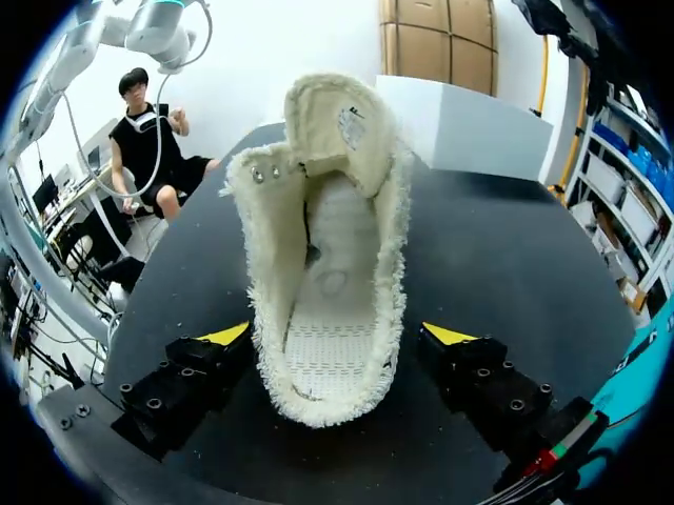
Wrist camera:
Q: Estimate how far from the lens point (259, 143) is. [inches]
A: 17.4 in
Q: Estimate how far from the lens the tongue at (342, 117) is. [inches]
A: 5.4 in
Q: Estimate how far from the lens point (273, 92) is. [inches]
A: 44.2 in
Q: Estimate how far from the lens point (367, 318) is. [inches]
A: 5.4 in
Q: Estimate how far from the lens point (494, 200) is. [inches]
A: 10.0 in
